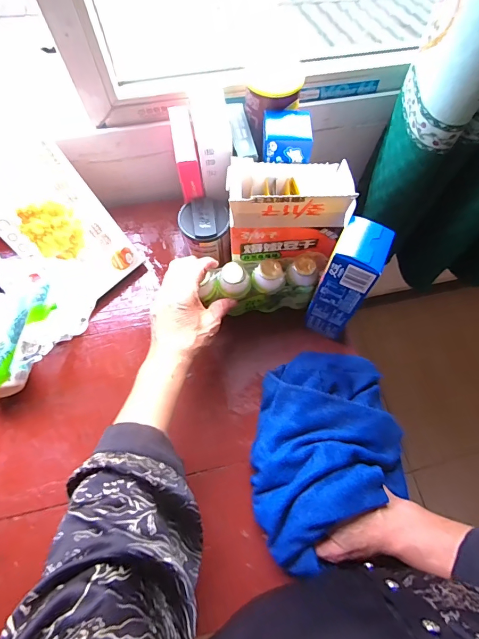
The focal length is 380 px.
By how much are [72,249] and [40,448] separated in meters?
0.243

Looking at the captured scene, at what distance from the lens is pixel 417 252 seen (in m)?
0.677

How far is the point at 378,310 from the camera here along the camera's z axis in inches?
56.52

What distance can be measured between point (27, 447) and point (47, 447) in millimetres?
24

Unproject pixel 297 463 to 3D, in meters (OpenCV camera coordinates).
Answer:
(0.066, 0.156, 0.434)

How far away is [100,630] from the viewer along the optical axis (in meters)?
0.254

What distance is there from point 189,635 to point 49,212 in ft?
1.478

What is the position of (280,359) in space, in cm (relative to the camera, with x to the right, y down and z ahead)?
(5.6, 5.2, 51.6)

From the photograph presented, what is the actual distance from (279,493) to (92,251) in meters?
0.374

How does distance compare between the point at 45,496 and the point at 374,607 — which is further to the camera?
the point at 45,496

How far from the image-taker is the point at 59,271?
1.618 ft

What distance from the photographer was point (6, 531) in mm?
461

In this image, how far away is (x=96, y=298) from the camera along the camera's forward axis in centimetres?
52.8

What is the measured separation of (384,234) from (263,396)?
247mm

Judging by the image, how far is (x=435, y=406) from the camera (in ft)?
5.119

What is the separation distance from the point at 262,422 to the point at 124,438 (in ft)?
0.574

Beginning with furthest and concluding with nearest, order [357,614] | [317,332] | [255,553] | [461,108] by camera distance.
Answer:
[317,332]
[255,553]
[461,108]
[357,614]

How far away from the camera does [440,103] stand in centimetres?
38.0

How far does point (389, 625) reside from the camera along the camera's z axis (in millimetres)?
262

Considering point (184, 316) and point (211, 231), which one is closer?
point (184, 316)

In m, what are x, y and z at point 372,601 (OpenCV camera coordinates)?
(0.102, 0.211, 0.302)

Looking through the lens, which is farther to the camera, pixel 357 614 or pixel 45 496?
pixel 45 496

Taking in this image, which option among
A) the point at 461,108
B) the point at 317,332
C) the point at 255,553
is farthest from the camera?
the point at 317,332
